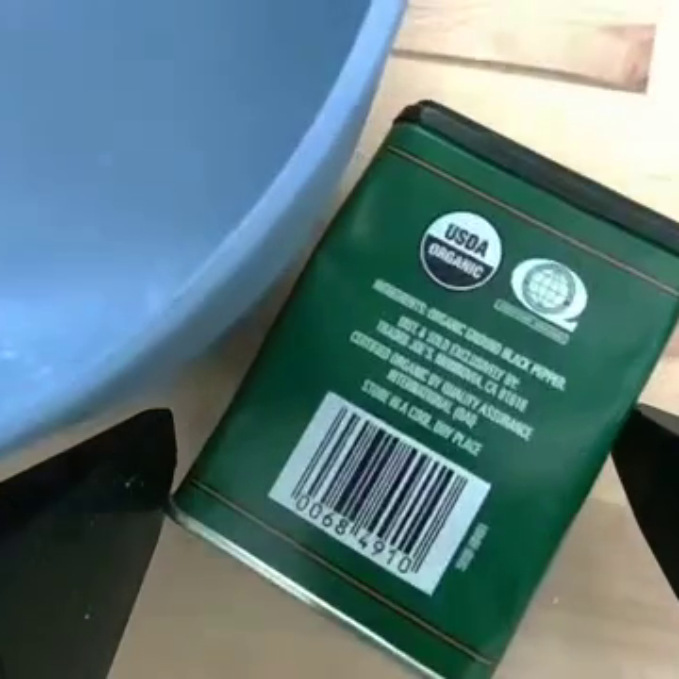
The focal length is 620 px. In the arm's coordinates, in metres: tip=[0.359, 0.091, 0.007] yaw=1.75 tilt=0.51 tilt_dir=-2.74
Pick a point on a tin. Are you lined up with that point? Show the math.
Tin: pixel (440, 414)
Where the gripper would land: (411, 439)
Gap right in the image ~ 0.005 m
Gap up in the image ~ 0.004 m
Image right, in the arm's axes = (cos(yaw), sin(yaw)) = (cos(1.75), sin(1.75)) = (-0.178, 0.984)
Image up, in the arm's axes = (-sin(yaw), cos(yaw)) = (-0.984, -0.178)
Move = gap right * image right + gap up * image up = 0.005 * (-0.178, 0.984) + 0.004 * (-0.984, -0.178) = (-0.005, 0.004) m
Target = tip + move = (0.359, 0.091) + (-0.005, 0.004) = (0.354, 0.095) m
Distance to move = sqrt((-0.005)**2 + 0.004**2) = 0.006 m
Lined up (within 0.02 m)? 0.006 < 0.02, so yes
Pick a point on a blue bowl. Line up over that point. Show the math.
Blue bowl: pixel (34, 208)
Where the gripper would land: (411, 439)
Gap right in the image ~ -0.078 m
Gap up in the image ~ 0.047 m
Image right, in the arm's axes = (cos(yaw), sin(yaw)) = (cos(1.75), sin(1.75)) = (-0.178, 0.984)
Image up, in the arm's axes = (-sin(yaw), cos(yaw)) = (-0.984, -0.178)
Move = gap right * image right + gap up * image up = -0.078 * (-0.178, 0.984) + 0.047 * (-0.984, -0.178) = (-0.032, -0.085) m
Target = tip + move = (0.359, 0.091) + (-0.032, -0.085) = (0.327, 0.006) m
Distance to move = sqrt((-0.032)**2 + (-0.085)**2) = 0.091 m
Lined up before the move (within 0.02 m)? 0.091 >= 0.02, so no
